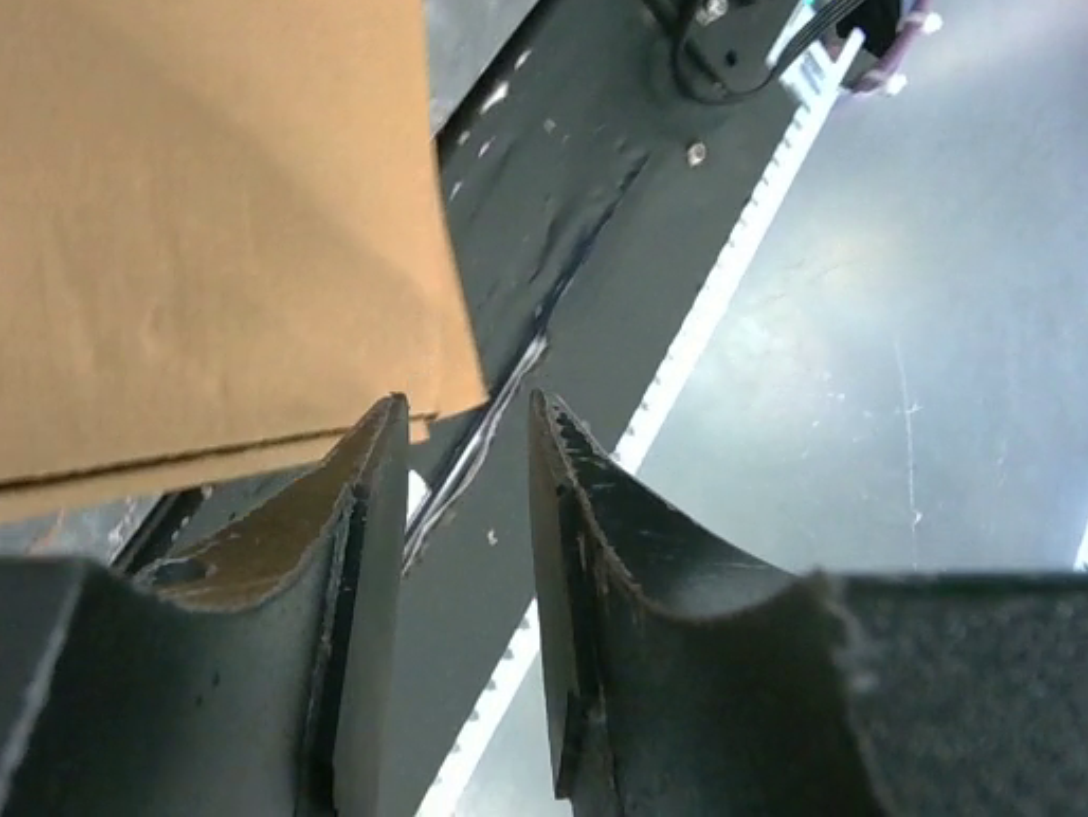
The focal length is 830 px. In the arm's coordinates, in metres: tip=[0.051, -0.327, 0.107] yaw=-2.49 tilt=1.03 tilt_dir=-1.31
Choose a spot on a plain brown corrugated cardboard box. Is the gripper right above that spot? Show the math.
Plain brown corrugated cardboard box: pixel (189, 106)
Spot straight below the gripper: (305, 394)
Gap right in the image ≈ -0.032 m
Gap up in the image ≈ 0.070 m
Image right, in the arm's axes = (cos(yaw), sin(yaw)) = (cos(-2.49), sin(-2.49)) = (-0.795, -0.606)
Image up, in the arm's axes = (-sin(yaw), cos(yaw)) = (0.606, -0.795)
Move = gap right · image right + gap up · image up = -0.032 · (-0.795, -0.606) + 0.070 · (0.606, -0.795) = (0.068, -0.036) m
New position = tip + move = (0.051, -0.327) + (0.068, -0.036) = (0.119, -0.363) m
Length of the move = √(0.068² + (-0.036)²) = 0.077 m
Lined up (within 0.02 m)? 0.077 ≥ 0.02, so no
